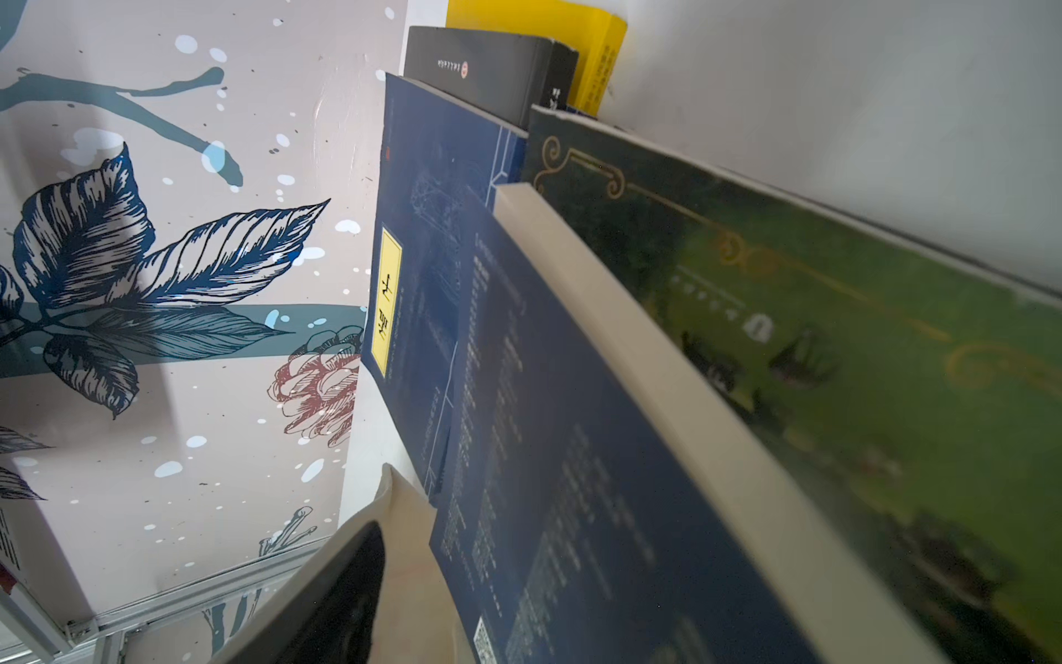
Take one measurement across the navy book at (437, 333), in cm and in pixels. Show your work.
Actual size ≈ 18.7 cm
Edge pixels: (424, 486), (457, 99)
Apparent size = √((457 - 424)² + (486 - 99)²) = 388 px
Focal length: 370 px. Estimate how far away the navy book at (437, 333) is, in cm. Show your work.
Depth = focal length × actual size / apparent size = 370 × 18.7 / 388 = 17.8 cm
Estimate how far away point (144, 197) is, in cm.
35.8
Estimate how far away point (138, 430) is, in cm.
49.7
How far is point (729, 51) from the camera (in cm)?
11.3
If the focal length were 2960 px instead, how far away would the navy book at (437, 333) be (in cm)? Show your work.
Depth = focal length × actual size / apparent size = 2960 × 18.7 / 388 = 142.7 cm
